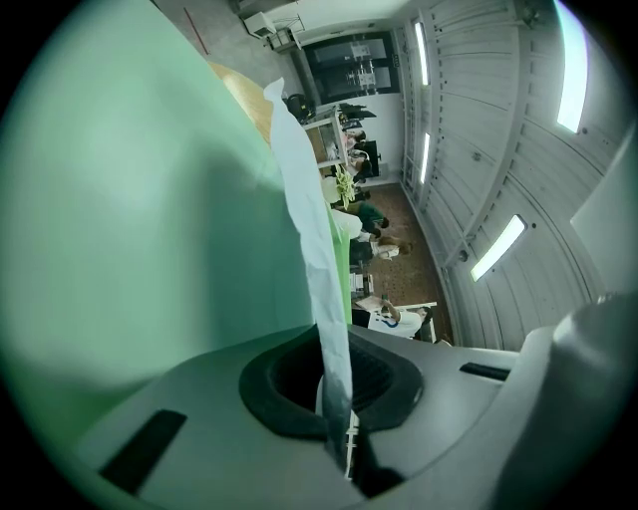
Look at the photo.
How far away from the viewer does point (441, 271) sit? Answer in cm. Tell me briefly.
I'd estimate 291 centimeters.
What's the distance to point (413, 259) from the camera position? Answer in cm. Tell me briefly.
I'd say 332 centimeters.
Depth reading at point (413, 143)? Answer in cm. Tell me briefly.
Around 339 centimeters.
whether point (314, 138) is farther from the viewer than point (428, 136)
no
how far away is point (422, 231) from the camera in this shot
Answer in cm. Tell me briefly.
Roughly 365 centimeters.
If I'm looking through this camera, how far away is point (420, 193)? Answer in cm. Tell me briefly.
386 centimeters or so.
